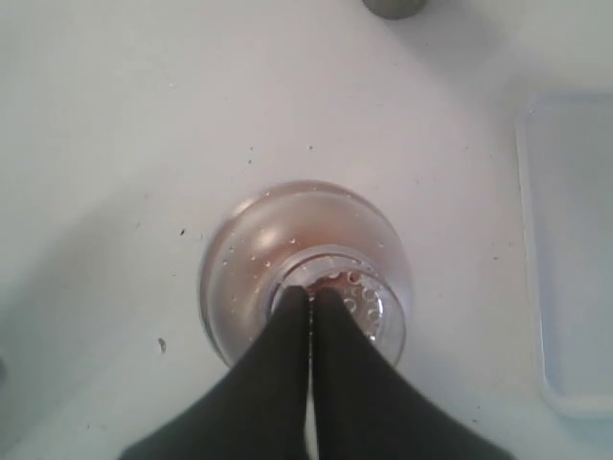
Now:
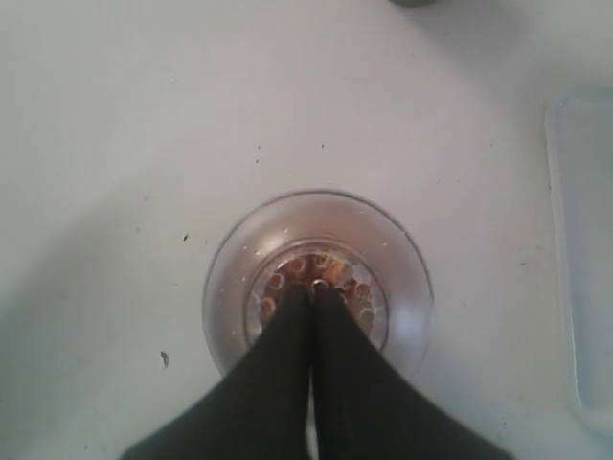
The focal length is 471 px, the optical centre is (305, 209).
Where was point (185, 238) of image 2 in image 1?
[182, 232]
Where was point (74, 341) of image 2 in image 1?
[76, 329]
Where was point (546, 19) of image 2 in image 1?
[520, 31]
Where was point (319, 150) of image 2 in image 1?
[307, 152]
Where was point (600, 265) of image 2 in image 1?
[568, 260]
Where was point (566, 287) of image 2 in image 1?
[537, 280]
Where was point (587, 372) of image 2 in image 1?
[556, 360]
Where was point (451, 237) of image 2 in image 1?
[430, 233]
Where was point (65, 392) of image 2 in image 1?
[68, 376]
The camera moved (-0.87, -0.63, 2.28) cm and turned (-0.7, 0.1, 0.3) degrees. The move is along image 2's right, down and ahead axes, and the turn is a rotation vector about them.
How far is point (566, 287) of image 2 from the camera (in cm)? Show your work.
Match in image 1: (537, 280)
Lens distortion: small
Corrected for the turn = (537, 280) rotated by (0.7, -0.1, -0.3) degrees = (536, 273)
Shift in x = 536 - 566 = -30 px
Pixels from centre = 536 - 305 = 231 px
Depth = (focal length · move right - pixels from centre · move ahead) / shift = (471 · (-0.87) - 231 · 2.28) / (-30) = (-409.77 - 526.68) / (-30) = -936.45 / (-30) = 31.2 cm
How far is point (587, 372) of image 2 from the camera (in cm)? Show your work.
Match in image 1: (556, 360)
Lens distortion: small
Corrected for the turn = (556, 360) rotated by (0.7, -0.1, -0.3) degrees = (555, 352)
Shift in x = 555 - 587 = -32 px
Pixels from centre = 555 - 305 = 250 px
Depth = (focal length · move right - pixels from centre · move ahead) / shift = (471 · (-0.87) - 250 · 2.28) / (-32) = (-409.77 - 570) / (-32) = -979.77 / (-32) = 30.6 cm
